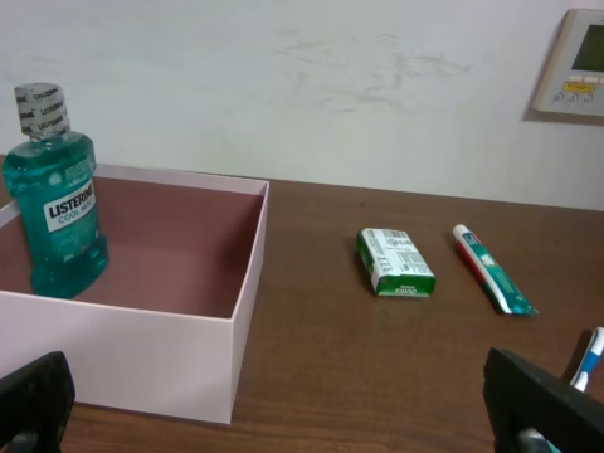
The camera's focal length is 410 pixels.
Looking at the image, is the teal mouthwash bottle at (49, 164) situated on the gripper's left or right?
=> Left
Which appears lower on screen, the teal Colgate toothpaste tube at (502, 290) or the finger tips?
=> The finger tips
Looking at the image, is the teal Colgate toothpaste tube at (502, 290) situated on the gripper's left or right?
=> Right
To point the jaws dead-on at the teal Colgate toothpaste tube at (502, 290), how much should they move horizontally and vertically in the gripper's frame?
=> 22.9 centimeters right, 15.2 centimeters down
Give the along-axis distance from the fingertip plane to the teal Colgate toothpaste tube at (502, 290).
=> 26.6 centimeters
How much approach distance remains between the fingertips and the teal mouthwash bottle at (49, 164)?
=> 21.2 centimeters
